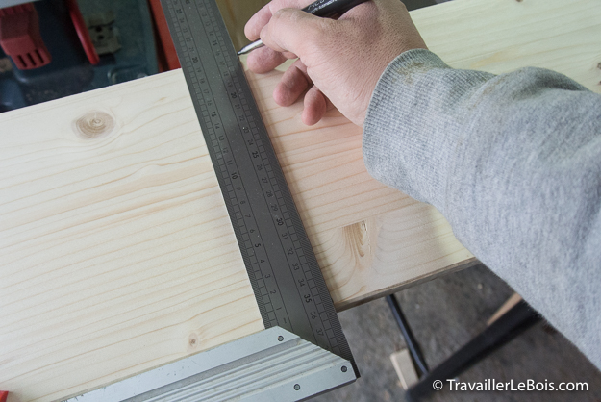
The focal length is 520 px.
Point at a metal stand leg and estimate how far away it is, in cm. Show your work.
Position in the image: (408, 337)
Edges: (389, 294), (425, 374)
Size in the image = sqrt((425 - 389)**2 + (374 - 294)**2) = 88 px
Physical size ~ 14.0 cm
Distance from the camera = focal length * physical size / size in the image = 520 * 14.0 / 88 = 82.7 cm
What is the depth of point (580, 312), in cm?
30.8
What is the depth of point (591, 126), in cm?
31.4
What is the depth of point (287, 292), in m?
0.40
